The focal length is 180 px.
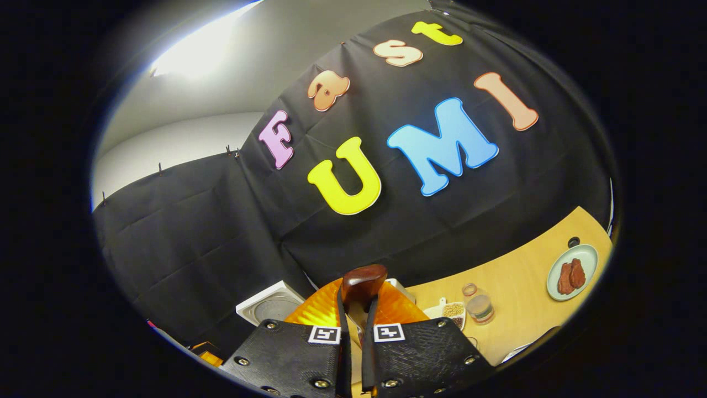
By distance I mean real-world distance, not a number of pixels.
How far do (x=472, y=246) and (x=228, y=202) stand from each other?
1302mm

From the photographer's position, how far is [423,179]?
623mm

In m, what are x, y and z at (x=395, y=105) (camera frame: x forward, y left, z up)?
(0.597, -0.157, 0.429)

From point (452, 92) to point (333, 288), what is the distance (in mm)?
759

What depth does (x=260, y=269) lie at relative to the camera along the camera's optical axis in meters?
0.922

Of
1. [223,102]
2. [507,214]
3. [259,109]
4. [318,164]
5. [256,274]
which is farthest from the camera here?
[259,109]

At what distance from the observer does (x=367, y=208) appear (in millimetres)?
750

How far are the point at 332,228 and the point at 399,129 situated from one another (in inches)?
22.75

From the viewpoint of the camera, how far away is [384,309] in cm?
9.0

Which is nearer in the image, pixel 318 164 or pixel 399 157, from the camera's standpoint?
pixel 399 157

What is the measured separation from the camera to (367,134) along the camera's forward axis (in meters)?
0.677

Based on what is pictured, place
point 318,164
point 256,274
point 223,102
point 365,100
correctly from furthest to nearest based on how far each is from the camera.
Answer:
1. point 223,102
2. point 256,274
3. point 318,164
4. point 365,100

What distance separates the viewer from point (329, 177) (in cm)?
78.8

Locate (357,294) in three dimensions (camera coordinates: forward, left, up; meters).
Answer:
(0.098, -0.001, -0.065)

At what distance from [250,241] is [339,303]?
41.06 inches

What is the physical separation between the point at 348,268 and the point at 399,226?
1.290ft

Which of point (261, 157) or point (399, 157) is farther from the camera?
point (261, 157)

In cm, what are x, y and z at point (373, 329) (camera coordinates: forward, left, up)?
(6.7, -0.9, -7.1)

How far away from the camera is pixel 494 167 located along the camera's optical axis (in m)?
0.484

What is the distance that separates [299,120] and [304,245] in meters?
0.762

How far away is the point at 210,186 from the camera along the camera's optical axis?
89.6 centimetres

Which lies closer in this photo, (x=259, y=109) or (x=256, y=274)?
(x=256, y=274)

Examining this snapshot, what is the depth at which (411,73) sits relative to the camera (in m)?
0.524
